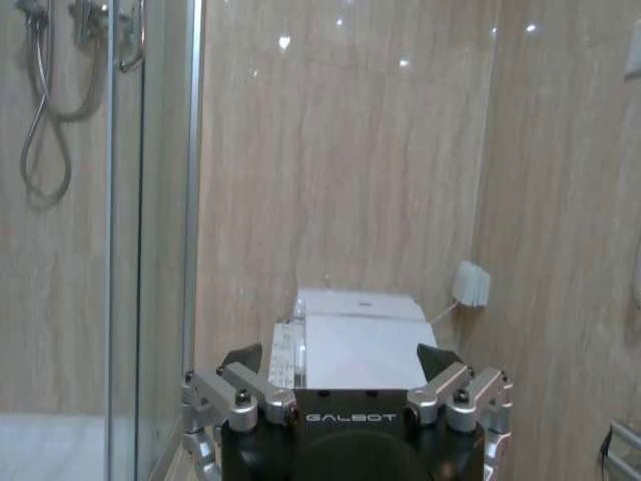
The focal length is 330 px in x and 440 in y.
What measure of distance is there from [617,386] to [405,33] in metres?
0.977

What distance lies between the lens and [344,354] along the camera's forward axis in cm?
81.8

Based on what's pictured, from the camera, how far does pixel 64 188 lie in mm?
1043

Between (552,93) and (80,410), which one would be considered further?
(80,410)

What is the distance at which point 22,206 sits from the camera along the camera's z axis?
1.031 meters

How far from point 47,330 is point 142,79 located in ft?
2.646

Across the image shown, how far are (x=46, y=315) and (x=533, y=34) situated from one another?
1703mm

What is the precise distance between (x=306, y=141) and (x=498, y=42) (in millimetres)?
735

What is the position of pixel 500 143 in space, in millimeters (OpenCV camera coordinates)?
(593, -273, 1117)

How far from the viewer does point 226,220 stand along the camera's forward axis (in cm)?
112.8

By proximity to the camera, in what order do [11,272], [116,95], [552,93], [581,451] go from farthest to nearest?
[11,272] → [552,93] → [581,451] → [116,95]

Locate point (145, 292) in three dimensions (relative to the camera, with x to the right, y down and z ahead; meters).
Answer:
(-0.476, 0.083, 0.846)

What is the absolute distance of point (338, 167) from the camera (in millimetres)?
1165

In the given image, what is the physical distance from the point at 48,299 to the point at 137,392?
1.835 feet

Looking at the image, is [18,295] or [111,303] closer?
[111,303]

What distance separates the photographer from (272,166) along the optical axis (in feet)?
3.719

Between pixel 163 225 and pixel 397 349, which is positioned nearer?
pixel 397 349

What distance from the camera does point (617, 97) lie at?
0.733m

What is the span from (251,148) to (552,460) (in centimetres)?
111.0

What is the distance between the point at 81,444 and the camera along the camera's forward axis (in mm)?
1088

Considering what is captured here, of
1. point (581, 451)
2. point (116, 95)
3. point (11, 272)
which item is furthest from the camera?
point (11, 272)

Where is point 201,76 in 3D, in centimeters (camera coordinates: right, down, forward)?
(-41.8, -43.1, 107.4)

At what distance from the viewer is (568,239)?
32.95 inches
